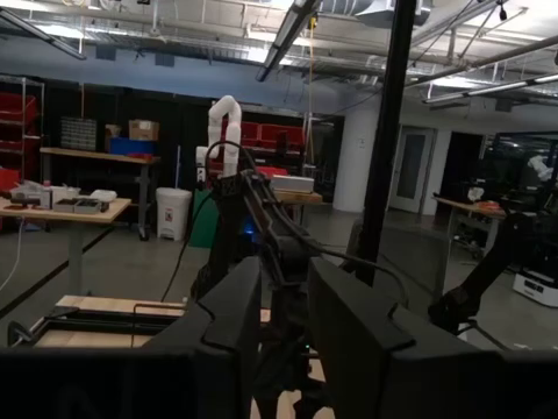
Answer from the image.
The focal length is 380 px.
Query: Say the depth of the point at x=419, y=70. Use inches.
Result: 201.9
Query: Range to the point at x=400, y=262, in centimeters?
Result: 194.7
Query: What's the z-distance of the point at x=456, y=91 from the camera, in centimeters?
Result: 554.9
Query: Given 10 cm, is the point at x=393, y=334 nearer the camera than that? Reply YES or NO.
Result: YES
